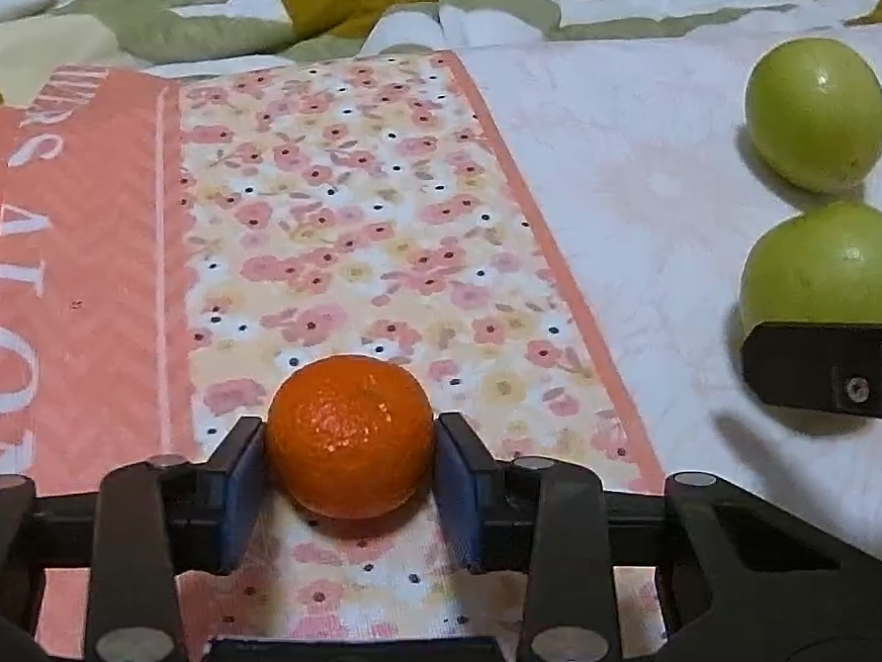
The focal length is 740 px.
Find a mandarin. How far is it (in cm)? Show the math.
Location: (351, 436)
Edge pixels: (351, 355), (351, 527)
Apparent size = 527 - 355 = 172 px
True size ≈ 3.6 cm
Depth = focal length · true size / apparent size = 740 · 3.6 / 172 = 15.5 cm
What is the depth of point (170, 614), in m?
0.07
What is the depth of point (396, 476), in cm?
14.3
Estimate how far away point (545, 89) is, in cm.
26.9
